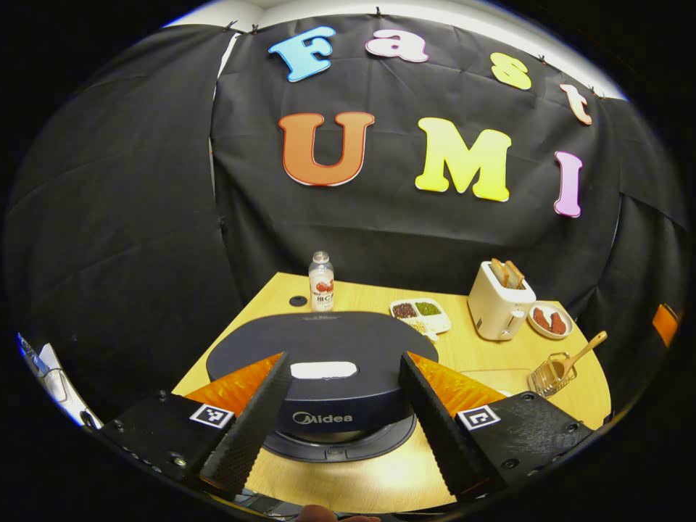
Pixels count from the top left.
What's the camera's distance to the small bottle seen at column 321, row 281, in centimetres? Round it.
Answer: 53
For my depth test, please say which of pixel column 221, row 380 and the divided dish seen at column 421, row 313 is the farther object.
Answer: divided dish seen at column 421, row 313
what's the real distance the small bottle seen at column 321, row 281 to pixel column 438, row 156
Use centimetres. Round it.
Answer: 55
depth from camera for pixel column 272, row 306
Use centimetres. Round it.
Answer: 60
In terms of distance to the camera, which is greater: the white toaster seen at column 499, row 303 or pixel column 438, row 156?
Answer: pixel column 438, row 156
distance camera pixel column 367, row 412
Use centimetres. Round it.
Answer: 11
